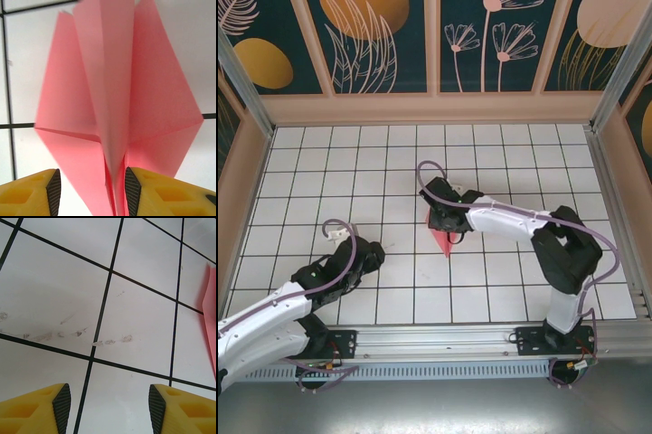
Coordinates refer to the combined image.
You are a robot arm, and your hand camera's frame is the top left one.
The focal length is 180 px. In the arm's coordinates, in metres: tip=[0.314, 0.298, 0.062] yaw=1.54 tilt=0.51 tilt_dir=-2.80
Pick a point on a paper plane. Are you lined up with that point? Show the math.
Paper plane: pixel (116, 104)
Going straight down, the gripper lands at: (105, 155)
Gap right in the image ≈ 0.010 m
Gap up in the image ≈ 0.038 m
Image right, in the arm's axes = (cos(yaw), sin(yaw)) = (cos(1.54), sin(1.54)) = (0.031, 1.000)
Image up, in the arm's axes = (-sin(yaw), cos(yaw)) = (-1.000, 0.031)
Move = gap right × image right + gap up × image up = 0.010 × (0.031, 1.000) + 0.038 × (-1.000, 0.031) = (-0.038, 0.011) m
New position = tip + move = (0.314, 0.298) + (-0.038, 0.011) = (0.276, 0.309) m
Length of the move = √((-0.038)² + 0.011²) = 0.040 m
Lined up (within 0.02 m)? 0.040 ≥ 0.02, so no
